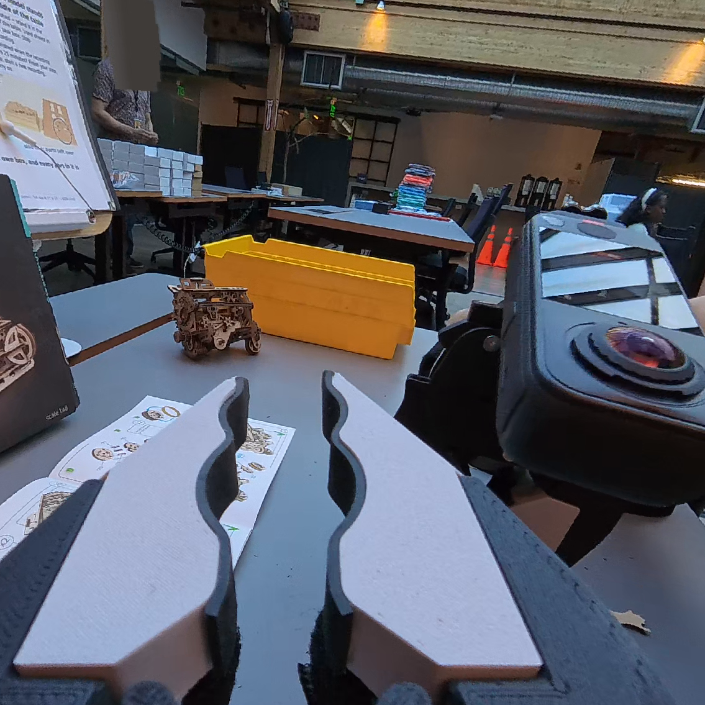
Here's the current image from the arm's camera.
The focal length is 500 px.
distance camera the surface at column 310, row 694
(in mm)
200 mm

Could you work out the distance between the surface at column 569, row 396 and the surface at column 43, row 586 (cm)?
10.0 cm

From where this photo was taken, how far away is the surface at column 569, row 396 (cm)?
10.6 cm

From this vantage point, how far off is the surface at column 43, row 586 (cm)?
6.4 cm

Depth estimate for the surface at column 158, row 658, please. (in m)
0.058 m

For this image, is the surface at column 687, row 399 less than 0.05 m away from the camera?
Nope

